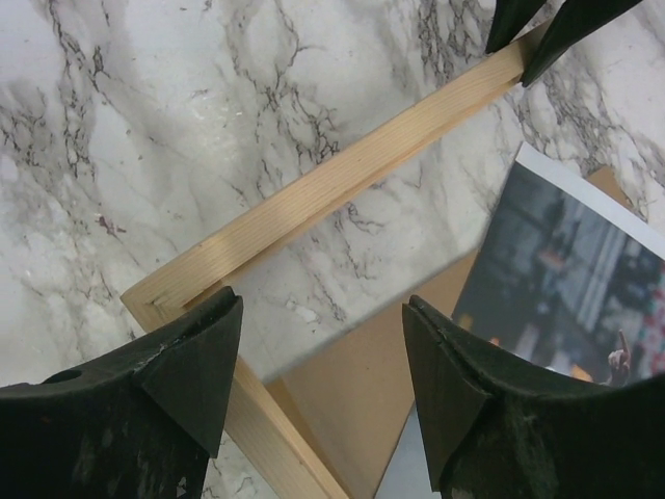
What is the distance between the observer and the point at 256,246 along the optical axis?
155mm

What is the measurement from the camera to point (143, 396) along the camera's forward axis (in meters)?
0.080

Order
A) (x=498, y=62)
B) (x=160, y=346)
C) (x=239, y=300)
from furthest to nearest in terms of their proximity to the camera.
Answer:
(x=498, y=62), (x=239, y=300), (x=160, y=346)

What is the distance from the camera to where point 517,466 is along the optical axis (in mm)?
63

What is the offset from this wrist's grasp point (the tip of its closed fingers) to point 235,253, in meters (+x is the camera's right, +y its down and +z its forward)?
(-0.032, -0.019, 0.004)

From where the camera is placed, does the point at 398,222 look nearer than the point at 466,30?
Yes

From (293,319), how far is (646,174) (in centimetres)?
29.4

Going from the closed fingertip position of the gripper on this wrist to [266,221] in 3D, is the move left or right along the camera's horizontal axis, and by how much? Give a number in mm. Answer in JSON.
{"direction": "left", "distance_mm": 21}

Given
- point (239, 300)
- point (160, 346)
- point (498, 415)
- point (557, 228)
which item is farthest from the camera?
point (557, 228)

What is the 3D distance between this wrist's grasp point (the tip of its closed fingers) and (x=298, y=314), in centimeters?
8.3

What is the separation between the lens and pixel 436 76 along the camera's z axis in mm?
268

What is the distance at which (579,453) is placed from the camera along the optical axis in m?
0.051

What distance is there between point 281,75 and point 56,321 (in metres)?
0.178

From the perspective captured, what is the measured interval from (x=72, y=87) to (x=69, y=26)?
0.109 ft

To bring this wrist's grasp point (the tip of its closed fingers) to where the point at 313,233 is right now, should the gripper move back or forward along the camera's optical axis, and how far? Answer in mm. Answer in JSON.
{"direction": "forward", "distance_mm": 87}

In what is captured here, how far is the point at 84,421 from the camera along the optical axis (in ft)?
0.200

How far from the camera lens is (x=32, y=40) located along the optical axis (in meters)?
0.206

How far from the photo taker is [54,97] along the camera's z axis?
206mm

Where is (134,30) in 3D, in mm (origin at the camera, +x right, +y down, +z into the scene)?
(-110, -121, 220)

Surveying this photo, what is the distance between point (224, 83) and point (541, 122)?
0.218 meters

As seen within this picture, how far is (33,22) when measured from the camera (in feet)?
0.679

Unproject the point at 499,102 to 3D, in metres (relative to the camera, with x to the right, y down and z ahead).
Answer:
(0.113, -0.104, 0.280)

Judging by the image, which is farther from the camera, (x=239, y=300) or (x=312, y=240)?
(x=312, y=240)

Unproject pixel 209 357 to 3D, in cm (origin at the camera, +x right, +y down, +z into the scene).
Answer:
(-3.8, 3.1, 12.2)

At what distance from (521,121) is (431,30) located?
88 mm

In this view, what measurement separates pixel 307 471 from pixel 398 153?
13.9 cm

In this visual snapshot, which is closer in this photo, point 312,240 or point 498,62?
point 498,62
